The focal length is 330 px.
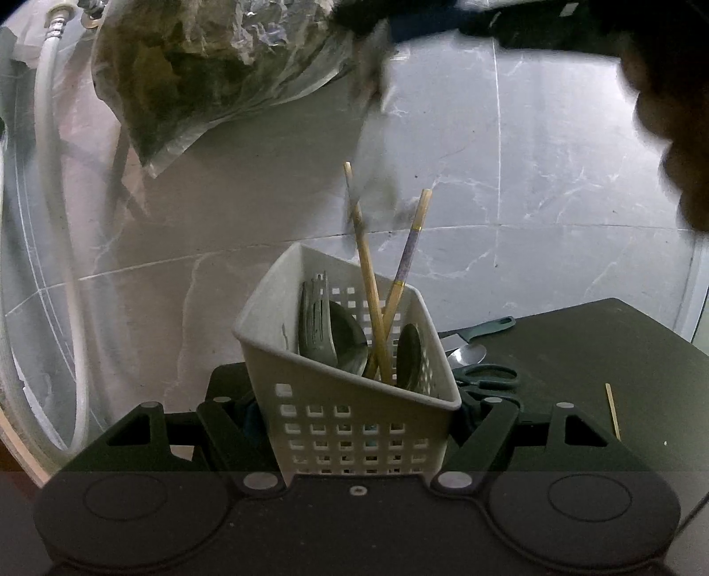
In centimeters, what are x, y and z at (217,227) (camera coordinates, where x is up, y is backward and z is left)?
(7.9, -31.8, 14.6)

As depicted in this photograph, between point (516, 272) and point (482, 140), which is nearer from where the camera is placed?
point (482, 140)

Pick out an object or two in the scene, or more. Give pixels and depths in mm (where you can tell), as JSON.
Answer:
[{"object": "table", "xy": [576, 354], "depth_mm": 355}, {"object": "white caddy", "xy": [349, 425]}]

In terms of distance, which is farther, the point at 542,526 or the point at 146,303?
the point at 146,303

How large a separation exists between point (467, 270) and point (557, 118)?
10.16 inches

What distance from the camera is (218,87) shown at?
0.530ft

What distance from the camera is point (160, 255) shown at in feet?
1.027

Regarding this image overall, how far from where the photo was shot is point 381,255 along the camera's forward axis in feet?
1.213

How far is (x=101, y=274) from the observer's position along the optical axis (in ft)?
0.988

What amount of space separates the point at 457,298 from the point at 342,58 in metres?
0.311

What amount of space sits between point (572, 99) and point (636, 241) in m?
0.314

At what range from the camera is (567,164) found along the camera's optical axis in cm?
37.3

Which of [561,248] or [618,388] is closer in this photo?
[618,388]

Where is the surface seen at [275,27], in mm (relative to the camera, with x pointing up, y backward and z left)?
(170, -148, 51)

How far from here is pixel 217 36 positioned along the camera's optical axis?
0.133 meters

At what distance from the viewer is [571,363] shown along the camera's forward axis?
33.9cm

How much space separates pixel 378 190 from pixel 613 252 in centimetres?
45.0

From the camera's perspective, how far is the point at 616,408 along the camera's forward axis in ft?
0.845
